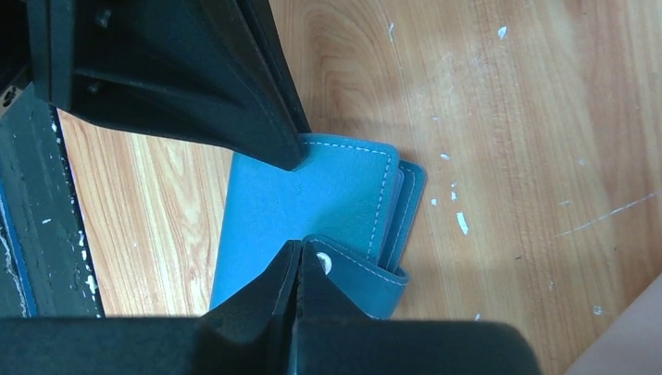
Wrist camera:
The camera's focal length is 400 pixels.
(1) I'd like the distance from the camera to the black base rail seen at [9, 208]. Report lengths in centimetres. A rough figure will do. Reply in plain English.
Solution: From the viewpoint of this photo, the black base rail seen at [9, 208] is 25 centimetres away.
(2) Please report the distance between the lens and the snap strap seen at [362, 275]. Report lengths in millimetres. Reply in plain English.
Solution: The depth of the snap strap seen at [362, 275] is 148 millimetres.
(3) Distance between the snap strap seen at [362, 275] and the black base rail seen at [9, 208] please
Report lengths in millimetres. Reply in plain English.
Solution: The segment joining the snap strap seen at [362, 275] and the black base rail seen at [9, 208] has a length of 246 millimetres.
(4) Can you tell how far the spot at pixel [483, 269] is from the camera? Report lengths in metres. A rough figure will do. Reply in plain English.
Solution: The z-distance from the camera to the spot at pixel [483, 269] is 0.15 metres.
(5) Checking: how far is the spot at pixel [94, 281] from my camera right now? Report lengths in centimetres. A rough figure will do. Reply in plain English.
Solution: From where the picture was taken, the spot at pixel [94, 281] is about 23 centimetres away.
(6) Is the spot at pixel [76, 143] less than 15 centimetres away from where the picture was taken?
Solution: No
